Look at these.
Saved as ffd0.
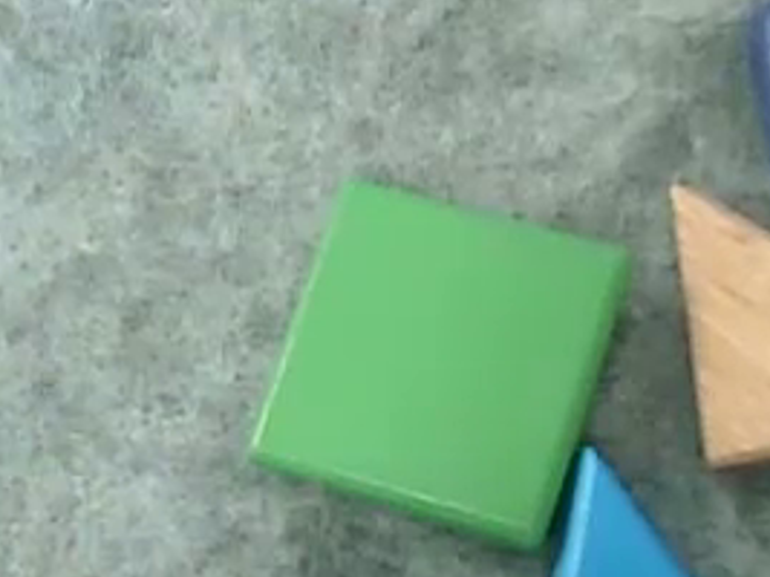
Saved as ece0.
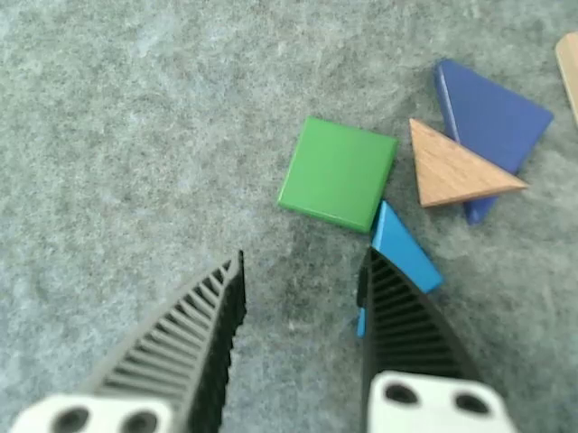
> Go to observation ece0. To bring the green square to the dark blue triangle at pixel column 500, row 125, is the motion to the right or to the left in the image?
Right.
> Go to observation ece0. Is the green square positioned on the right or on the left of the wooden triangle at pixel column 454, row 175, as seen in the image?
Left.
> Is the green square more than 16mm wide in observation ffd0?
Yep.
